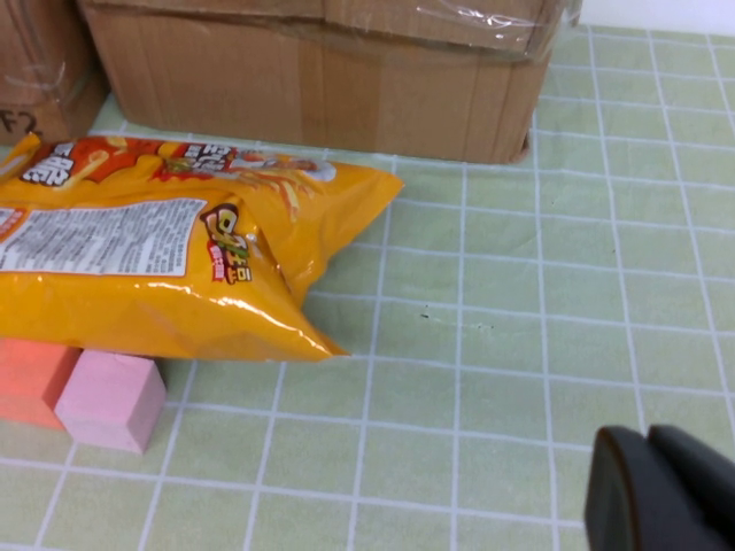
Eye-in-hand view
Need to know the nearer one: the spot at pixel (270, 77) or the spot at pixel (588, 396).
Answer: It's the spot at pixel (588, 396).
How much farther away does the spot at pixel (640, 333) sit than the spot at pixel (74, 502), in centimeters?
Answer: I'd say 6.2 centimeters.
the depth at the spot at pixel (657, 342), in centimeters?
Answer: 39.0 centimeters, roughly.
hey which is further back, the spot at pixel (463, 498) or the spot at pixel (667, 299)
Answer: The spot at pixel (667, 299) is the farther one.
How far apart are the spot at pixel (463, 498) and the spot at pixel (270, 77) in real space, point to point, in centimeters?
Answer: About 26.9 centimeters.
Estimate, in the real 3D scene, the distance from the spot at pixel (667, 299) to the spot at pixel (74, 502). Answer in centimeters.
Answer: Looks like 33.6 centimeters.
For the log: distance between the spot at pixel (640, 333) and the spot at pixel (588, 396), in centimeters?
Answer: 5.4 centimeters
